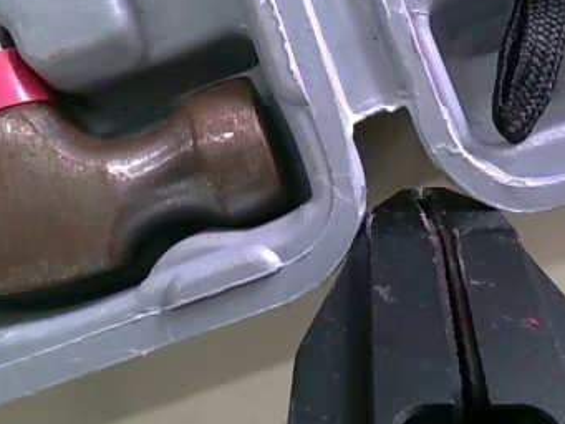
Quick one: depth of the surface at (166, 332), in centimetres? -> ~9.3cm.
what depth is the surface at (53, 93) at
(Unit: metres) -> ~0.103m.
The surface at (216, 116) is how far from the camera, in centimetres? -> ~9.3cm.
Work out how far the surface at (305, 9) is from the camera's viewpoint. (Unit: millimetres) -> ~86mm.
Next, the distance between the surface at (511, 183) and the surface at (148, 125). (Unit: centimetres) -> ~5.7cm.
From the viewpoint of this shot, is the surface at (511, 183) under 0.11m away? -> Yes.
